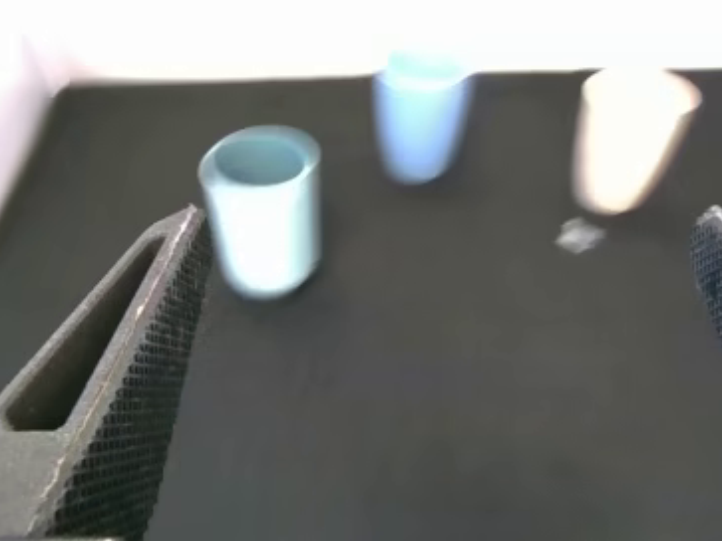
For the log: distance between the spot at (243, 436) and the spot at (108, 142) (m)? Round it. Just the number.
0.38
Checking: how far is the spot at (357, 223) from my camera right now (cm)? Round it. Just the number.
54
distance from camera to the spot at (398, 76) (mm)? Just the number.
543
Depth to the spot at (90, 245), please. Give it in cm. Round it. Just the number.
53
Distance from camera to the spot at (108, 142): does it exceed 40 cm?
yes
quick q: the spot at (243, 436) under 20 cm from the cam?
no
